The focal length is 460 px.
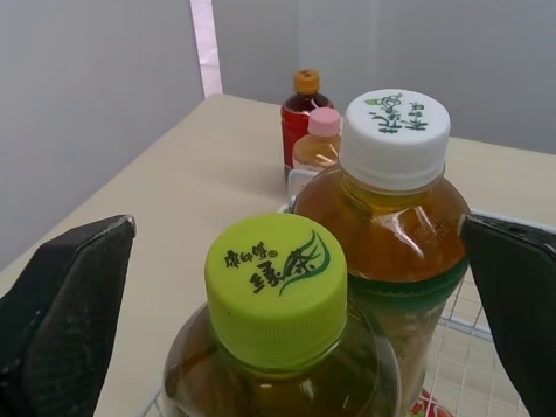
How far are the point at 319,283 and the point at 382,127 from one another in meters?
0.061

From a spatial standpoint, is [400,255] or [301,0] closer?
[400,255]

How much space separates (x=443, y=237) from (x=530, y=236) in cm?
6.2

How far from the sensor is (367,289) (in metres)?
0.143

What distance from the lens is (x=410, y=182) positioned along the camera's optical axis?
0.426 feet

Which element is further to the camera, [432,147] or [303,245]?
[432,147]

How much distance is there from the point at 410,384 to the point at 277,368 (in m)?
0.126

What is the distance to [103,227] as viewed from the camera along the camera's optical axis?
0.085 metres

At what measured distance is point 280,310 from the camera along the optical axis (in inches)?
3.15

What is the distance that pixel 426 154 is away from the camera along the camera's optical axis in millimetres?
126

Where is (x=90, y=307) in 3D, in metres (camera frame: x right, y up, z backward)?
(-0.030, -0.016, -0.073)

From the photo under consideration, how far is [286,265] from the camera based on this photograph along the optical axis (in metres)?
0.087

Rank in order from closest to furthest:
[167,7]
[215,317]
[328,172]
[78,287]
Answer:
[78,287]
[215,317]
[328,172]
[167,7]

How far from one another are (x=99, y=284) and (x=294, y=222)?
4.1 centimetres

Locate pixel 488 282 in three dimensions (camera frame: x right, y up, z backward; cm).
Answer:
(4.1, -1.4, -9.2)

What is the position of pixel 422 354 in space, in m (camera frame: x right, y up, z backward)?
(0.056, -0.056, -0.182)

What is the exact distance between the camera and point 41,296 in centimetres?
6.3

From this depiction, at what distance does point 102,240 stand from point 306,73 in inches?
17.79

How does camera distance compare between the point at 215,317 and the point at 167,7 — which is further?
the point at 167,7

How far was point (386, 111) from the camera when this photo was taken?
0.134 meters

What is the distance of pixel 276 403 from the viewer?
0.097 m

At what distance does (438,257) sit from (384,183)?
3.1cm

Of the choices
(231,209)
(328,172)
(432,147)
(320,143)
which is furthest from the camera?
(231,209)
